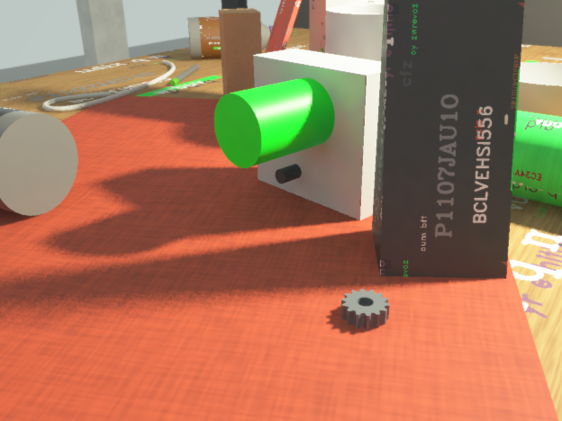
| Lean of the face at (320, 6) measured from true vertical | 0° |
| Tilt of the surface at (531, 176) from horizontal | 82° |
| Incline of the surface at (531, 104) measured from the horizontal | 68° |
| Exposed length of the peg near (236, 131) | 57 millimeters |
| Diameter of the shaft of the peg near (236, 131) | 42 millimeters |
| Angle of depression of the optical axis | 25° |
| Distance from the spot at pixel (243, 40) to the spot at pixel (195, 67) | 223 millimeters |
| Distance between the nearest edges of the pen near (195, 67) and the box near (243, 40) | 98 millimeters |
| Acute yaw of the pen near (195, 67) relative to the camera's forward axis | 8° |
